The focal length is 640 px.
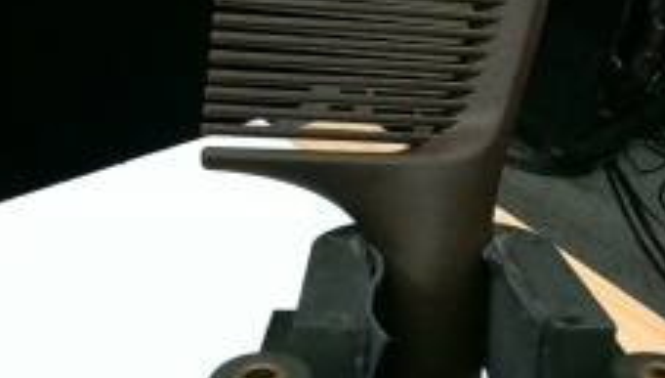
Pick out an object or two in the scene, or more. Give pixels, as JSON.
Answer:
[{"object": "brown comb", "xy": [399, 109]}]

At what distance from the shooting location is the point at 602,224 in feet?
4.764

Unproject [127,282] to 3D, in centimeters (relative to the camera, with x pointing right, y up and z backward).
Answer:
(-12.4, -5.7, -39.2)

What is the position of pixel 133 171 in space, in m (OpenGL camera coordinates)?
(-0.148, 0.012, -0.488)

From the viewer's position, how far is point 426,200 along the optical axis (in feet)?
0.290

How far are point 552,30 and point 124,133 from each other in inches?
45.92

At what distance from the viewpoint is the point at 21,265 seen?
1.332 ft

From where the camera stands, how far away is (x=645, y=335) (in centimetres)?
37.4

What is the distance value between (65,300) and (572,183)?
1.433 metres

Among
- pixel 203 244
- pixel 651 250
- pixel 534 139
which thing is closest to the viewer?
pixel 203 244

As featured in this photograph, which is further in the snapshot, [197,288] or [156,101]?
[156,101]

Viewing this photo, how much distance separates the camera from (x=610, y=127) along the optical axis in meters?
1.601

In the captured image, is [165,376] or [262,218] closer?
[165,376]

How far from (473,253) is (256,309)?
29.7cm

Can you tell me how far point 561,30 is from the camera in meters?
1.536

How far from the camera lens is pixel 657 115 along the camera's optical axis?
66.16 inches

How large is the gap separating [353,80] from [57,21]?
646mm

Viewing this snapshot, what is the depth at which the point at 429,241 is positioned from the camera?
0.088 m
